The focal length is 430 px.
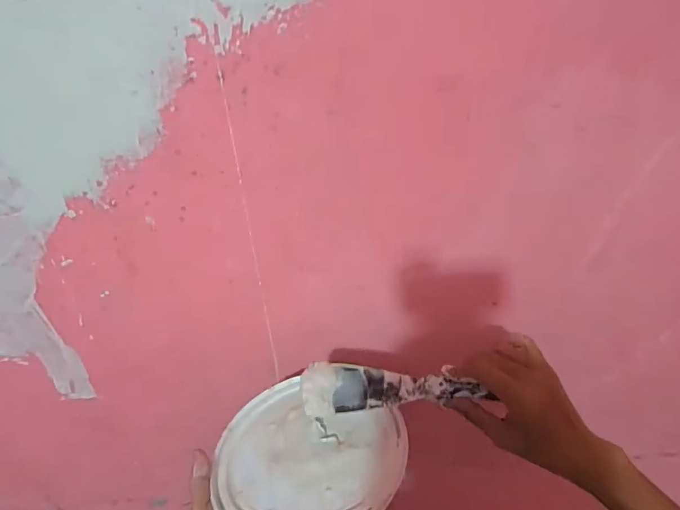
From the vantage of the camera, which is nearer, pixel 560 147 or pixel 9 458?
pixel 560 147

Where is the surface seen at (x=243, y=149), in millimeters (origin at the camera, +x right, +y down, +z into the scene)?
(-96, -105, 427)

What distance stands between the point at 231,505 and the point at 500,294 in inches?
14.64

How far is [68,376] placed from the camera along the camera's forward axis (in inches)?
22.24

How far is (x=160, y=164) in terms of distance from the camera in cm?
42.9

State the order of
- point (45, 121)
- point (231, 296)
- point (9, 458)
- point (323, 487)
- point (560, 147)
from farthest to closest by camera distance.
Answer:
point (9, 458)
point (231, 296)
point (560, 147)
point (45, 121)
point (323, 487)

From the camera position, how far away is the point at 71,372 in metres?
0.562

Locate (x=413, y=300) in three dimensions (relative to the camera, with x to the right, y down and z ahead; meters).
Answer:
(0.089, 0.056, 0.523)

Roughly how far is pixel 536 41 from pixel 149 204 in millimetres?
417

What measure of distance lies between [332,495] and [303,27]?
40.0 centimetres

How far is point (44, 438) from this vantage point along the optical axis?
0.727 m

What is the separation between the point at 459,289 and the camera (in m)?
0.527

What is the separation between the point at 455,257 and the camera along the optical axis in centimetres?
50.9

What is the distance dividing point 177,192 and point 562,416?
0.421 metres

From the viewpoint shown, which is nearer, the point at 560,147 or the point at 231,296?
the point at 560,147

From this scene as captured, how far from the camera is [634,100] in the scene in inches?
17.08

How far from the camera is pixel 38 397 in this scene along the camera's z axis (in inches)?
27.60

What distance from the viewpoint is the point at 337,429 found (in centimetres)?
41.6

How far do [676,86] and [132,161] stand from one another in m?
0.543

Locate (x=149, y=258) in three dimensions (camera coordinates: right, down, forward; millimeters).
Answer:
(-213, 4, 482)

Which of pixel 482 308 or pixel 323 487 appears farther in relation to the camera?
pixel 482 308

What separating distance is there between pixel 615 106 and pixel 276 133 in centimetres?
34.4

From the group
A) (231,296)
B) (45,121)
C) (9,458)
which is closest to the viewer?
(45,121)
